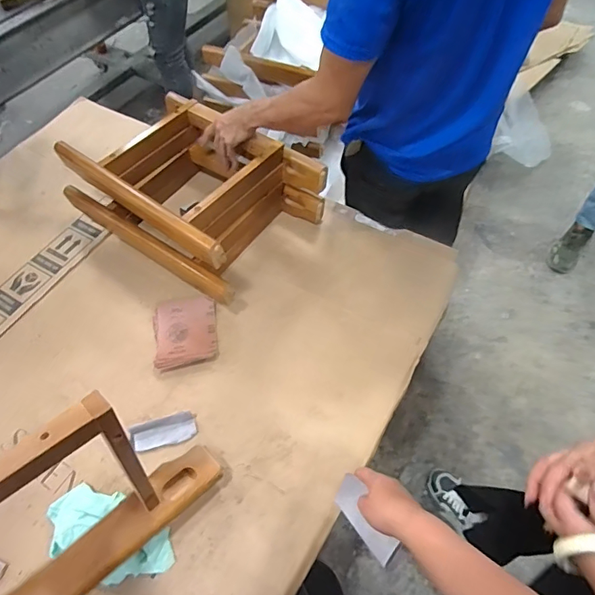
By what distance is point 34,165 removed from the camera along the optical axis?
1201mm

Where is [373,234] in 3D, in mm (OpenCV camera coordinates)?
(175, -145, 1046)

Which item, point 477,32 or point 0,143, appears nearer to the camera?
point 477,32

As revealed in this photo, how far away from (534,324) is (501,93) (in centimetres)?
107.8

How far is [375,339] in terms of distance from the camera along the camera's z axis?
88.2cm

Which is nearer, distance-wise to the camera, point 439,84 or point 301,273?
point 439,84

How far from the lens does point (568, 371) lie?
1554mm

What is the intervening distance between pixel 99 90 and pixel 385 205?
6.516 ft

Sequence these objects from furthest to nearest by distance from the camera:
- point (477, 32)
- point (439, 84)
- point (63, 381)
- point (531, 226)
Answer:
point (531, 226), point (63, 381), point (439, 84), point (477, 32)

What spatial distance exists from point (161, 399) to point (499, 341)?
127.0 cm

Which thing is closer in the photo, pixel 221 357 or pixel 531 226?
pixel 221 357

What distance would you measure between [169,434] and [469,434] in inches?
40.47

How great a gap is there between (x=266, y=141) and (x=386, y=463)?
1008 millimetres

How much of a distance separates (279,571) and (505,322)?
1294 millimetres

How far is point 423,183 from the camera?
0.93 m

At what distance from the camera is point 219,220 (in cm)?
89.6

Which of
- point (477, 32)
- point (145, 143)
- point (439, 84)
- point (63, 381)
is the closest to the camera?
point (477, 32)

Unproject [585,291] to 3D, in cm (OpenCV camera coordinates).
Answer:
(106.6, -2.3, 171.3)

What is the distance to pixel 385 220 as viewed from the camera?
1052 millimetres

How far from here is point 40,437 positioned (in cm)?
43.3

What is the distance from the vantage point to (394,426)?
142.4cm

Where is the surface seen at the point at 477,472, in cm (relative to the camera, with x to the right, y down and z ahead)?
(53.7, 52.5, 136.2)

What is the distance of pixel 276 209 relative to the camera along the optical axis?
41.80 inches
